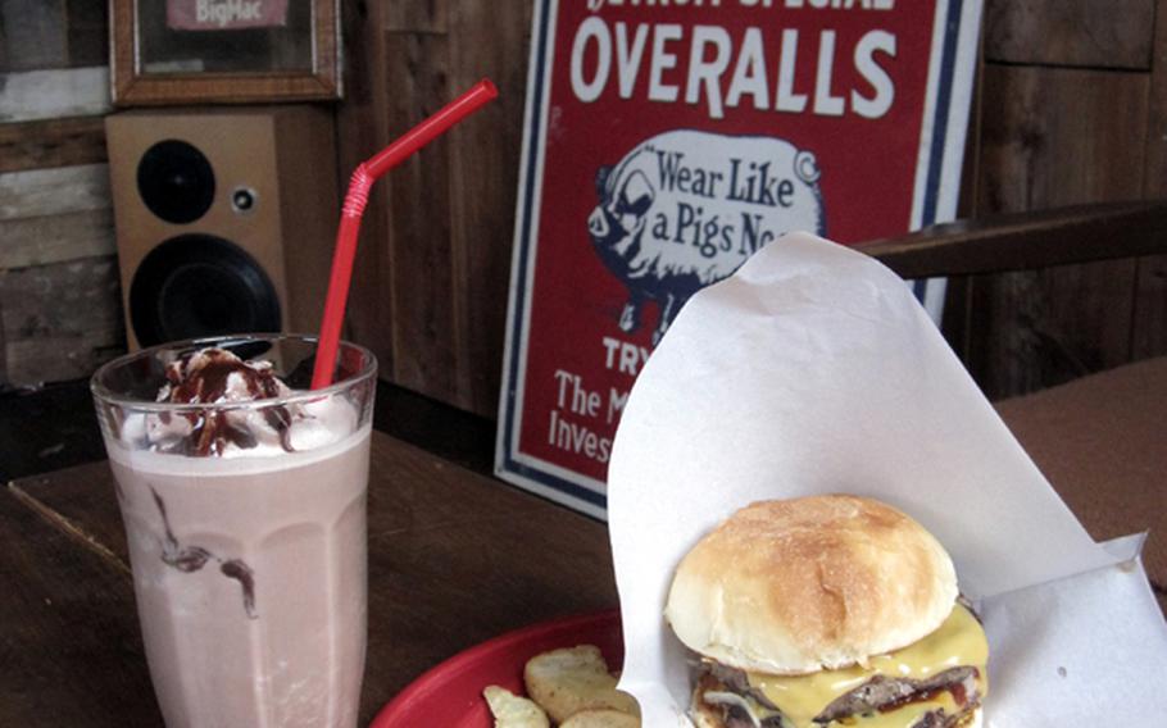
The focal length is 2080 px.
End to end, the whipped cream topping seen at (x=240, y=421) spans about 73 millimetres.
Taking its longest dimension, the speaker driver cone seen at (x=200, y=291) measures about 121 millimetres.
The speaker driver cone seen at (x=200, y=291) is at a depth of 1737 millimetres.
